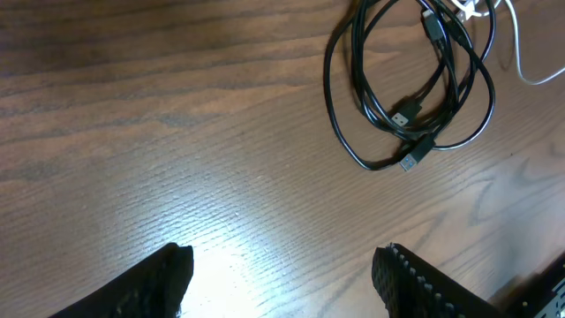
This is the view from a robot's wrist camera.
Moving forward 30 cm along where it's aimed, does the hand stay short of the plug @ column 412, row 158? Reply YES or NO. Answer: NO
So is the plug @ column 412, row 158 left of the fingers, or right of them? Answer: right
